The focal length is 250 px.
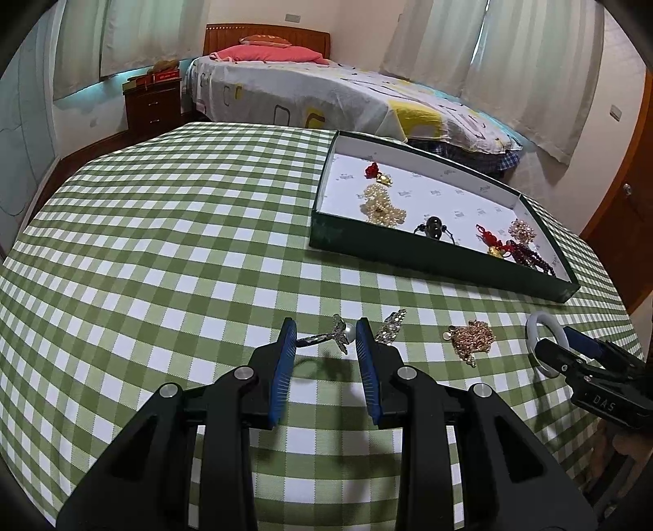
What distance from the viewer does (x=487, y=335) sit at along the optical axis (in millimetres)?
158

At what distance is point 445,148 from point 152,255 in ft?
2.43

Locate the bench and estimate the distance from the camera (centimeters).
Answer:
(163, 245), 17.2 centimeters

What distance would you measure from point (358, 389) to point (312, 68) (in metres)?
1.51

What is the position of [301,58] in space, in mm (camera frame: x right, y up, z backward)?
(-203, 1646, -1516)

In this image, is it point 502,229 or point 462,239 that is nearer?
point 462,239

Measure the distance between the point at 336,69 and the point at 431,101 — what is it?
2.471 feet

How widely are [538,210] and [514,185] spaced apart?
122.9 centimetres

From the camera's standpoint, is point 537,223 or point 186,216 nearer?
point 186,216

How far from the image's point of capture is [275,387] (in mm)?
74

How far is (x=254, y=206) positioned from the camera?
0.22 meters

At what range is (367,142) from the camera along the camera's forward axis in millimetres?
321

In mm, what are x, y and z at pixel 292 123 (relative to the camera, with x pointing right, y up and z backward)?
(-108, 431, -689)

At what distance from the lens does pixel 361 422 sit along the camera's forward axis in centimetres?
11.5

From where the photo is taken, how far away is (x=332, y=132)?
39.7 centimetres

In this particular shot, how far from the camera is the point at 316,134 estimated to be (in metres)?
0.37

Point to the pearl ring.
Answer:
(339,335)

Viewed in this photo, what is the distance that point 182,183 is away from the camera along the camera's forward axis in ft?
0.77

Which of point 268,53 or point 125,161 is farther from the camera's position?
point 268,53
